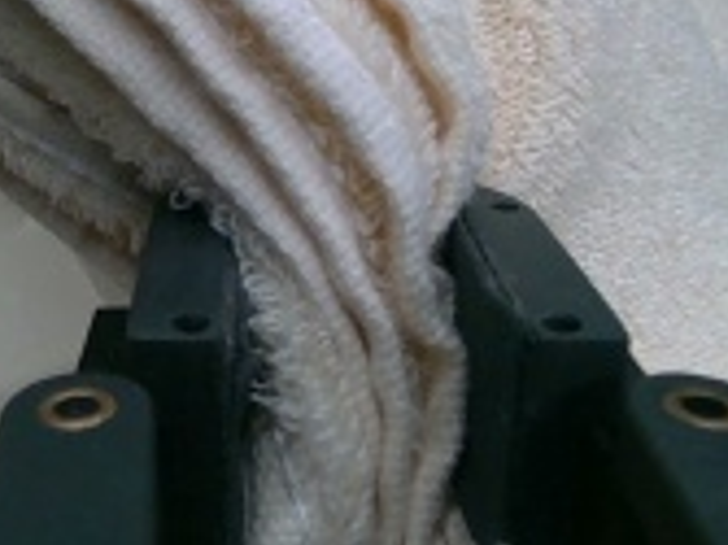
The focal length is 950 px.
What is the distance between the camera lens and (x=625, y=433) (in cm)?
7.3

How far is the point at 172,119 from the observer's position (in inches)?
3.10

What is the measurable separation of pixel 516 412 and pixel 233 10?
0.134 ft

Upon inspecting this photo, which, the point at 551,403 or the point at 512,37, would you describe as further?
the point at 512,37

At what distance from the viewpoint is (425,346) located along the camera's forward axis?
0.091 m

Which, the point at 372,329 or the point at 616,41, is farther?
the point at 616,41

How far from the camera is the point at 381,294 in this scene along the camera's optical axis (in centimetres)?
9.0

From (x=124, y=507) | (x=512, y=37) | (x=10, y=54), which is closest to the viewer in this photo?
(x=124, y=507)

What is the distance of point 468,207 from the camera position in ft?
0.311

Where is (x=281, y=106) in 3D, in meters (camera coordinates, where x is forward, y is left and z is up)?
(0.083, 0.008, 0.015)

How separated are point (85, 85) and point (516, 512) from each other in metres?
0.052

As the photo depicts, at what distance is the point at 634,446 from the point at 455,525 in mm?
28

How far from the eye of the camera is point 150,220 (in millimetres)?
93

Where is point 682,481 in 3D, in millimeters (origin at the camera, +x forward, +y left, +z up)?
(66, -20, -14)

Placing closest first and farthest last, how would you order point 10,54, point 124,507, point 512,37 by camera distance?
point 124,507 → point 10,54 → point 512,37

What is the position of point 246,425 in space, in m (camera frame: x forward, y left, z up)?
(0.085, 0.011, -0.014)

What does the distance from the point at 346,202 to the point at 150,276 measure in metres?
0.019

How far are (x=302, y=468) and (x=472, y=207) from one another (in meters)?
0.030

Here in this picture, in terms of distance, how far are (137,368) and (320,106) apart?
28mm

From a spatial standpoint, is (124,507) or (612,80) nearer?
(124,507)

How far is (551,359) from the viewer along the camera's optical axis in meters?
0.077

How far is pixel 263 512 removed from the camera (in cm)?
8.7

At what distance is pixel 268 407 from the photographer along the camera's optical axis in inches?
3.44
